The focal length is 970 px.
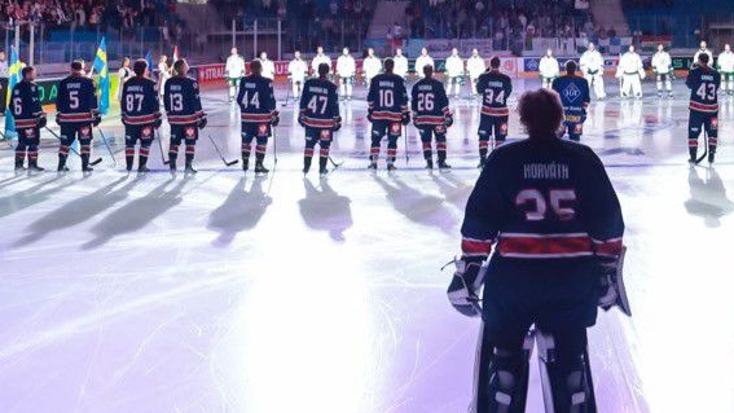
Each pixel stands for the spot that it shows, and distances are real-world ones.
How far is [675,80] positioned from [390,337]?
116ft

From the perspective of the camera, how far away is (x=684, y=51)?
1642 inches

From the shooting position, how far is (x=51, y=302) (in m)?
7.58

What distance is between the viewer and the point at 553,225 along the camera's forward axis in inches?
158

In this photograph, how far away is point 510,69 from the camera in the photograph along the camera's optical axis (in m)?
41.0

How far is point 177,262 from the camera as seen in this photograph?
8.74 meters

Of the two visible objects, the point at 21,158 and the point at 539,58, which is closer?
the point at 21,158

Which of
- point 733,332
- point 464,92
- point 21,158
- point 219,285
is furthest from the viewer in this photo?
point 464,92

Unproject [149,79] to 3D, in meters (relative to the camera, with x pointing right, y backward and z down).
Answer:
(-3.09, -14.13, -1.82)

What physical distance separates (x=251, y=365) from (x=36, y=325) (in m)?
1.90

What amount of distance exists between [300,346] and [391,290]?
1428mm

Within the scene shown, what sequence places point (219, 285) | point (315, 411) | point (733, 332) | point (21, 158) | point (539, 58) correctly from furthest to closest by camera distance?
1. point (539, 58)
2. point (21, 158)
3. point (219, 285)
4. point (733, 332)
5. point (315, 411)

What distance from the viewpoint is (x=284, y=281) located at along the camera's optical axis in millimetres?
7891

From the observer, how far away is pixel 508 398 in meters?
4.26

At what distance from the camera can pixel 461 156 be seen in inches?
641

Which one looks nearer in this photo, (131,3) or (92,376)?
(92,376)

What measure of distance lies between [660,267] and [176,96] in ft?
27.9

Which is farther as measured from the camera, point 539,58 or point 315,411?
point 539,58

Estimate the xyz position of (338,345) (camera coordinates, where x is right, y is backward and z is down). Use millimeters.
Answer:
(-172, -6231, 875)

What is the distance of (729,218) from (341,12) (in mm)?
38645

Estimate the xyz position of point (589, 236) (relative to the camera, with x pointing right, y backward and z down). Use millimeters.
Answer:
(949, -4057, 128)

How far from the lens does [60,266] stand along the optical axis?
8773 mm

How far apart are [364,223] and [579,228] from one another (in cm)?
636
